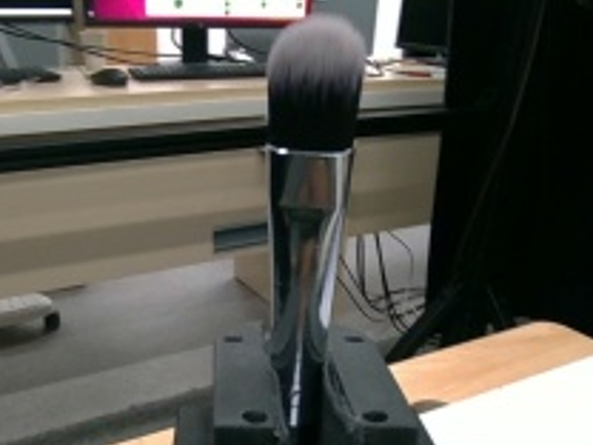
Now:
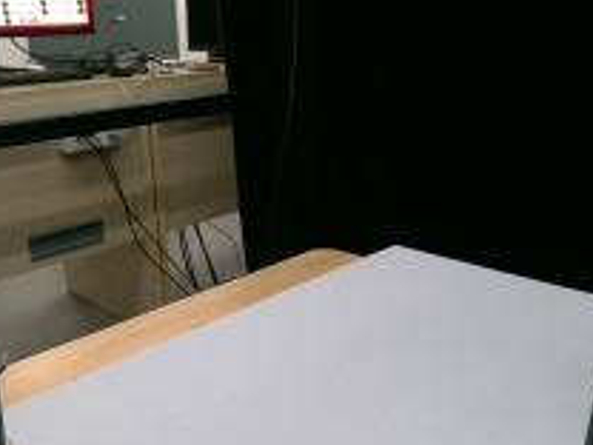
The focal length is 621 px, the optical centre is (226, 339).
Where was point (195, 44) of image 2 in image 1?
[404, 41]
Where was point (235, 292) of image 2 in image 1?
[453, 364]
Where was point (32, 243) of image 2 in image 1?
[217, 235]
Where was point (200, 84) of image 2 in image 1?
[412, 91]
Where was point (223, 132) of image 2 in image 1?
[427, 144]
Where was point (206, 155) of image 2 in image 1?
[404, 165]
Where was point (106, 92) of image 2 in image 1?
hidden
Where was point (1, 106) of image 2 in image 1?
[214, 102]
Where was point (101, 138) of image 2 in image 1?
hidden
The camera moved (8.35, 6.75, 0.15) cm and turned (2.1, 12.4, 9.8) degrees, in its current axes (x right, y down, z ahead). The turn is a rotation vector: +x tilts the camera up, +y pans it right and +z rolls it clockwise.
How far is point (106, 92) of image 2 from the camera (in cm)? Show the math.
Same point in image 1: hidden, so can't triangulate
Depth ≈ 145.5 cm
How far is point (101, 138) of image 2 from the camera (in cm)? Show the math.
Same point in image 1: hidden, so can't triangulate
Depth ≈ 152.7 cm
